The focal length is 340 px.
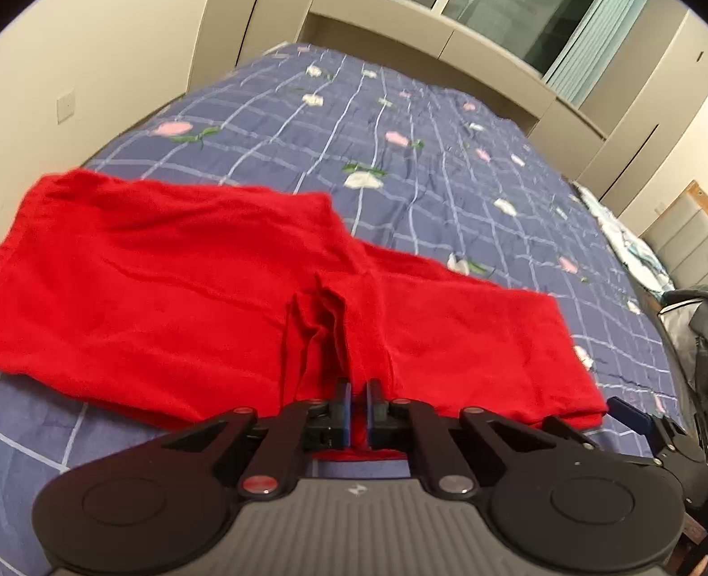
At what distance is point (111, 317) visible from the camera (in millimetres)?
152

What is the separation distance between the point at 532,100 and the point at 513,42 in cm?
88.3

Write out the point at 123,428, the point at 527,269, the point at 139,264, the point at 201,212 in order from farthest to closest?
the point at 527,269 > the point at 201,212 > the point at 139,264 > the point at 123,428

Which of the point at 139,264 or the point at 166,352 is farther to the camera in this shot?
the point at 139,264

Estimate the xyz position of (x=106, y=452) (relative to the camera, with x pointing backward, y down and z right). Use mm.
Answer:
(-115, 79, -123)

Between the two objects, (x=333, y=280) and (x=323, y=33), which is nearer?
(x=333, y=280)

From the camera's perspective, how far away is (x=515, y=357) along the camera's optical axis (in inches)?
9.79

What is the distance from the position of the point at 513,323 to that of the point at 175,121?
16.91 inches

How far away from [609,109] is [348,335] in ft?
7.871

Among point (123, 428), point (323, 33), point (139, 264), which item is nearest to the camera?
point (123, 428)

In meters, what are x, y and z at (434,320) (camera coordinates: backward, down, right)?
(-0.239, 0.023, 0.059)

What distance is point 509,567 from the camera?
33 millimetres

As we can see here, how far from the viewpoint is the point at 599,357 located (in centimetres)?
32.8

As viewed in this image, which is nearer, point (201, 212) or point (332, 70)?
point (201, 212)

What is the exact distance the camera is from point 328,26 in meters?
1.412

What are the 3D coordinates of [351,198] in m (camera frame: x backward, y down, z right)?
(-0.340, -0.094, -0.003)

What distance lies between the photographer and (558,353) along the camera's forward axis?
0.263 meters

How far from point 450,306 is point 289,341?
0.419 ft

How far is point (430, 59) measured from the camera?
1462mm

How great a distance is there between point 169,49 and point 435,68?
4.477ft

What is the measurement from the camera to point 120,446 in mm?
121

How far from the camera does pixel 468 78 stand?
1.497m

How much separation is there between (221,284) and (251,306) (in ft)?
0.082
